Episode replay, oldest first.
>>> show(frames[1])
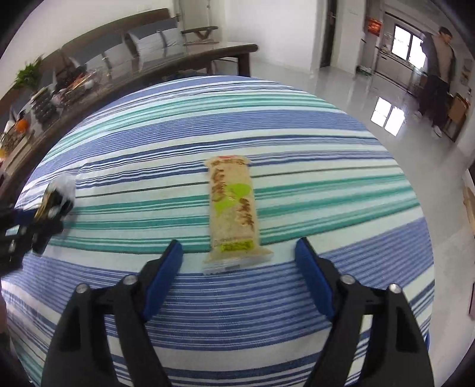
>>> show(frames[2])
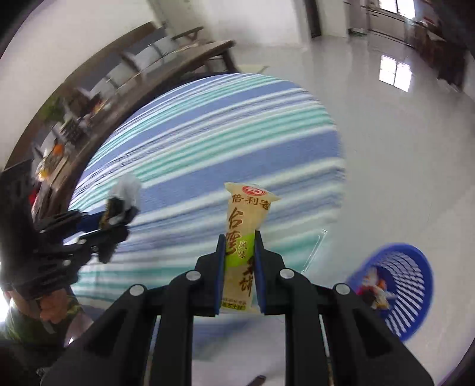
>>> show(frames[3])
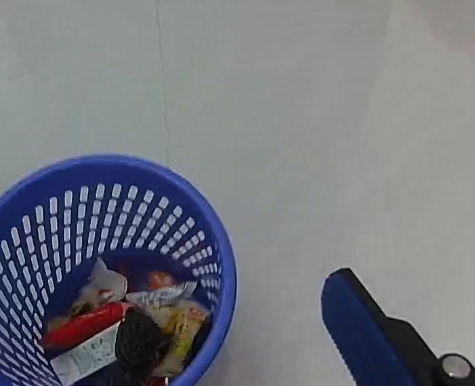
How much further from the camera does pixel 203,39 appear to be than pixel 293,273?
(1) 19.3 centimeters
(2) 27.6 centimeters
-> (2)
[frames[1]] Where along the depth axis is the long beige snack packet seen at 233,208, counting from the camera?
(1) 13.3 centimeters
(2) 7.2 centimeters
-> (1)
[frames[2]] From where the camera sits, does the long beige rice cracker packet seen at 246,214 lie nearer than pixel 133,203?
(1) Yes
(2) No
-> (1)
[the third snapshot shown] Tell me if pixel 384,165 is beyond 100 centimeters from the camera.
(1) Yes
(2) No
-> (2)
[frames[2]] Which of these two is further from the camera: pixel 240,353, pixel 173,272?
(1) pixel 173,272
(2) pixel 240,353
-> (1)
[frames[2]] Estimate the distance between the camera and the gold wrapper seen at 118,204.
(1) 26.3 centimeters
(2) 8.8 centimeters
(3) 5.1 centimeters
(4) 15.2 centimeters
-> (4)
